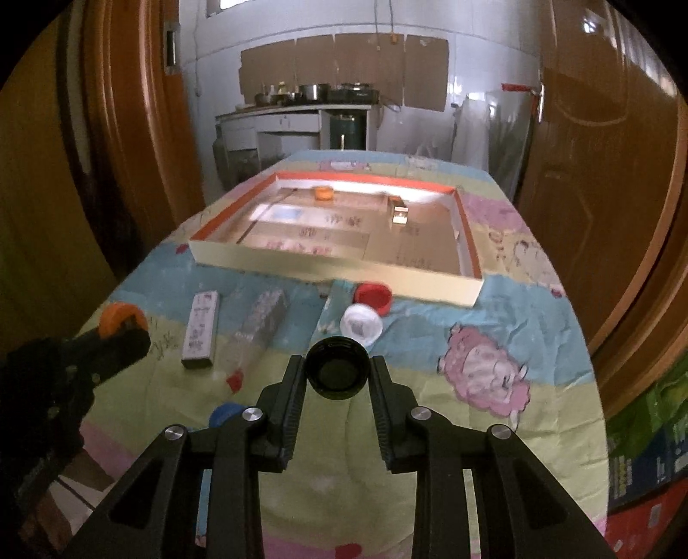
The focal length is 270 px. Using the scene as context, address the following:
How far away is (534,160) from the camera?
0.767 m

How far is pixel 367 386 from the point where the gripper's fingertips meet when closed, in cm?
5.0

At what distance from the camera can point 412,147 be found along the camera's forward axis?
1.836 metres

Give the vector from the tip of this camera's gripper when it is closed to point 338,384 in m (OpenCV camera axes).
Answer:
(-0.001, 0.006, -0.007)

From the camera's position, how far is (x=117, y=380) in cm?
16.1

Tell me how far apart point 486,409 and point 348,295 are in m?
0.141

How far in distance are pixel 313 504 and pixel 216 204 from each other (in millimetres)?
440

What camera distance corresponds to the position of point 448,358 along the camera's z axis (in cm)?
18.2

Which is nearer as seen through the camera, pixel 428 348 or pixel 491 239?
pixel 428 348

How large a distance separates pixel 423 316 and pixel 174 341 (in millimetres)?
214

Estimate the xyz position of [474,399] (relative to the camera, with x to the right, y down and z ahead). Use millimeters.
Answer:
(94, 72, 156)

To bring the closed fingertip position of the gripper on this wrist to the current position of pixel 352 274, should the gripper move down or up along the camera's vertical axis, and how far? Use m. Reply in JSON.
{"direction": "up", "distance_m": 0.054}

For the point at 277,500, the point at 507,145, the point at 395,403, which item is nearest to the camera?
the point at 395,403

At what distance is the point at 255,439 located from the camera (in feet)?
0.232

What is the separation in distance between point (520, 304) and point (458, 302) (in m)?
0.076

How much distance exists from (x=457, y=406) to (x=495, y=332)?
0.267 ft

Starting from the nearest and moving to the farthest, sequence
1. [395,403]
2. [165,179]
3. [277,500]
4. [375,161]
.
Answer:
1. [395,403]
2. [277,500]
3. [165,179]
4. [375,161]

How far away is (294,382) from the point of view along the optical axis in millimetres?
99

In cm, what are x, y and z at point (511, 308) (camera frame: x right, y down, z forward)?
(16.7, 1.3, 21.7)

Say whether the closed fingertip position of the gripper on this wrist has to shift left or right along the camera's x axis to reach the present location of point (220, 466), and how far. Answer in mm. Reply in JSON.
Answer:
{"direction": "left", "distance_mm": 32}

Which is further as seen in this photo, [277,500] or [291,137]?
[291,137]

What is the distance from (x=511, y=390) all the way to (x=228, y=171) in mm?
2397

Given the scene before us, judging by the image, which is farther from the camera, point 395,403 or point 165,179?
point 165,179

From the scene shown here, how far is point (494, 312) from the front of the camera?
213mm

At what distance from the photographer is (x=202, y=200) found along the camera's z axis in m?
0.398

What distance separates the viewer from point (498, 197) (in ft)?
1.427

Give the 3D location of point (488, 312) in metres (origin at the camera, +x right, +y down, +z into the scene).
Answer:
(0.135, 0.016, 0.213)
